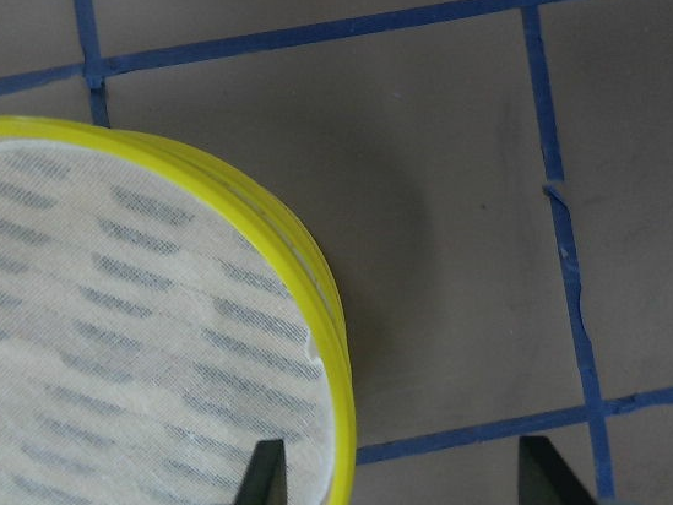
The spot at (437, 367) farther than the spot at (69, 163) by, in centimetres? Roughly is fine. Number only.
10

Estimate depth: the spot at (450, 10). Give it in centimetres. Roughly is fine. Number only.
32

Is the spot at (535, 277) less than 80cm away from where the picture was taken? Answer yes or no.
Yes

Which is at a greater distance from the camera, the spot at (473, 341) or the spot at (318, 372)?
spot at (473, 341)

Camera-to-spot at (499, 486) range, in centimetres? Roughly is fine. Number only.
32

